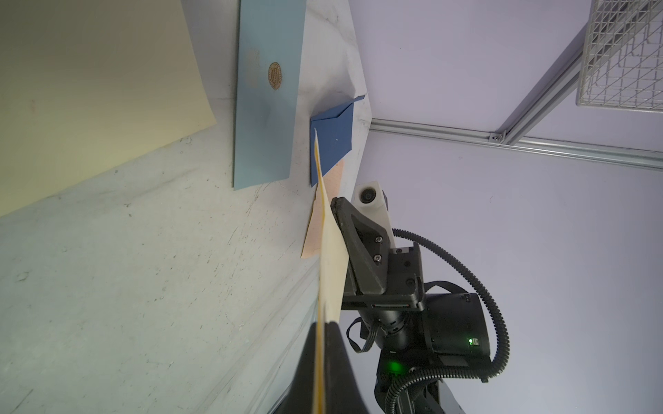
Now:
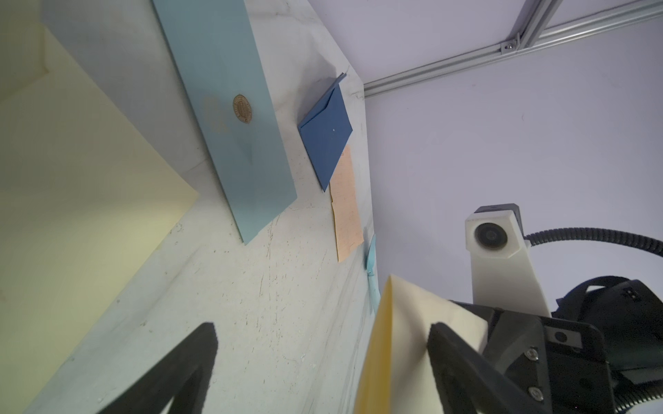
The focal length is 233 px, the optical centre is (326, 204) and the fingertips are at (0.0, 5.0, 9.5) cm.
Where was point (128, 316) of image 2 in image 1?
[118, 190]
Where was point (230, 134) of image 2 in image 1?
[258, 89]
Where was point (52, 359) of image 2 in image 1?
[43, 187]
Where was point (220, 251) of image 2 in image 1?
[212, 183]
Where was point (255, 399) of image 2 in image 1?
[187, 339]
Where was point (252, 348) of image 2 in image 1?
[203, 288]
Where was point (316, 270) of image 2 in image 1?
[280, 252]
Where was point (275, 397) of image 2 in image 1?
[204, 349]
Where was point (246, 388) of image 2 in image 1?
[183, 323]
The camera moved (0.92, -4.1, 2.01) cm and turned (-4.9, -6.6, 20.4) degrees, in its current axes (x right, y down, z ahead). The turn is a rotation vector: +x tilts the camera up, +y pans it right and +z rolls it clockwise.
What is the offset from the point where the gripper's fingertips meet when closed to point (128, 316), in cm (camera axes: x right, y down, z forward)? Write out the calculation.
Match in image 1: (118, 190)
Lens distortion: small, but non-square pixels can throw off triangulation
Depth ≈ 13.8 cm
Right of the camera ≈ -11.7 cm
Down from the camera ≈ 6.3 cm
Offset = (right, down, depth) - fingertips = (-11.7, 6.3, 13.8) - (0.0, 5.0, 9.5) = (-11.7, 1.3, 4.3) cm
Would closing now pinch that exact spot? no
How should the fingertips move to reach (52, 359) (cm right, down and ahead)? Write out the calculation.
Match in image 1: (43, 187)
Lens distortion: small, but non-square pixels can throw off triangulation
Depth ≈ 11.0 cm
Right of the camera ≈ -13.0 cm
Down from the camera ≈ 6.9 cm
Offset = (right, down, depth) - fingertips = (-13.0, 6.9, 11.0) - (0.0, 5.0, 9.5) = (-13.0, 1.9, 1.5) cm
Would closing now pinch that exact spot? no
